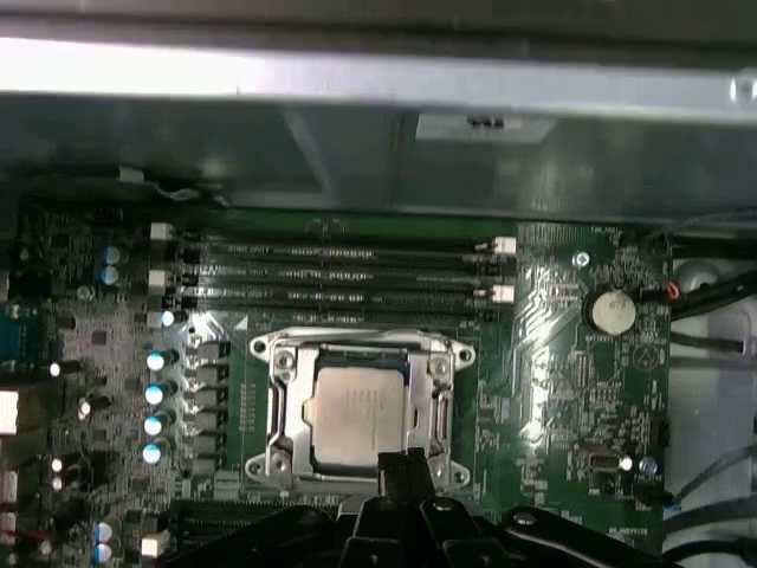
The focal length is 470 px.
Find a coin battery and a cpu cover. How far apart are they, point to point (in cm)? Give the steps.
Coin battery: pixel (612, 311), depth: about 21.1 cm
Cpu cover: pixel (283, 408), depth: about 21.0 cm
Gap across the image: about 15.5 cm
Depth gap = 21.1 - 21.0 = 0.1 cm
Straight-line distance = sqrt(gap across the image^2 + depth gap^2) = sqrt(15.5^2 + 0.1^2) = 15.5 cm
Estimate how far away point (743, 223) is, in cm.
20.7
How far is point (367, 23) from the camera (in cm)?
6.6
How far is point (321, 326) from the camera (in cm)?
21.5
